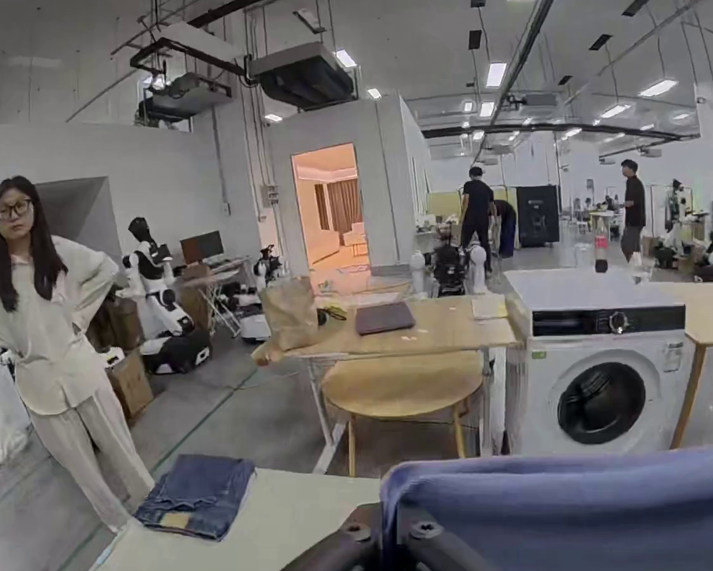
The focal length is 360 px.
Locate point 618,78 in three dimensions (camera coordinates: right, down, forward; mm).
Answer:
(5480, -4855, 5749)

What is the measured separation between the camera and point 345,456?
64.59 inches

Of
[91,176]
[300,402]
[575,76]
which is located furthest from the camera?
[575,76]

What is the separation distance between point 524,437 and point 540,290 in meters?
0.530

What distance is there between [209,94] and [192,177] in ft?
4.338

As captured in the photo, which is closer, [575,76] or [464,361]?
[464,361]

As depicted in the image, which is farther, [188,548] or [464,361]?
[464,361]

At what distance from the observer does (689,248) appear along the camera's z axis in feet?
13.386

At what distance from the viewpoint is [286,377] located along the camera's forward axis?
108.79 inches

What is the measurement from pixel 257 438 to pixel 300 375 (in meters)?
0.833

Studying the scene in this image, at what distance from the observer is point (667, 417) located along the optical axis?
3.038 ft

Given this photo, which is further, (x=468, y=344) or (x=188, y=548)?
(x=468, y=344)

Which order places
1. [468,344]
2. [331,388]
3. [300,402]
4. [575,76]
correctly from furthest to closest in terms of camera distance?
[575,76] → [300,402] → [331,388] → [468,344]

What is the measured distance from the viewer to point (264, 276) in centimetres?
347.8

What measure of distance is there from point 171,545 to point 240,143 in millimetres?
5845

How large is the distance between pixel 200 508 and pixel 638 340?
4.395 ft

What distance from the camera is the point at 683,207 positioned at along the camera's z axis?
424.6cm

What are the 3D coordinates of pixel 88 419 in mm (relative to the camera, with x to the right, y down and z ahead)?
(-1034, 454, 1065)

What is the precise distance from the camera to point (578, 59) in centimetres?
616.6

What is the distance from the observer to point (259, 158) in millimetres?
5808

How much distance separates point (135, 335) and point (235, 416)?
2486mm

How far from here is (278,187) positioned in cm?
625.0

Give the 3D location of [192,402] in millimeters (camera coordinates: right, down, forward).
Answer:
(-1313, 877, 2570)
